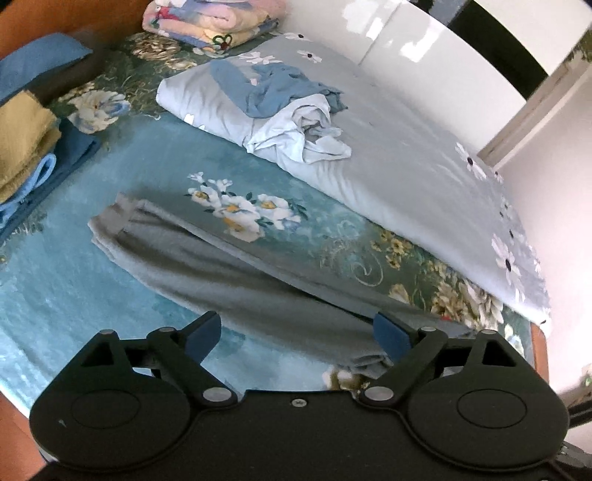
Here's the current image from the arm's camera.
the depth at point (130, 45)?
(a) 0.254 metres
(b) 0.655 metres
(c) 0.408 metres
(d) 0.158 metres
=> (b)
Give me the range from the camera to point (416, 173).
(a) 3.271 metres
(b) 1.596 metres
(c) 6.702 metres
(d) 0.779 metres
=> (d)
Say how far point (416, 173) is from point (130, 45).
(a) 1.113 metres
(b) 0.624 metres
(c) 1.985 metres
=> (a)
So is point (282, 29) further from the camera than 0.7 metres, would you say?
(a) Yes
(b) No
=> (a)
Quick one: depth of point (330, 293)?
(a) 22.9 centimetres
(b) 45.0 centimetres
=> (b)
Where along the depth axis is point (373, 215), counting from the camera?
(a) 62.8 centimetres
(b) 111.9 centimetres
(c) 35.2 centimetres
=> (a)
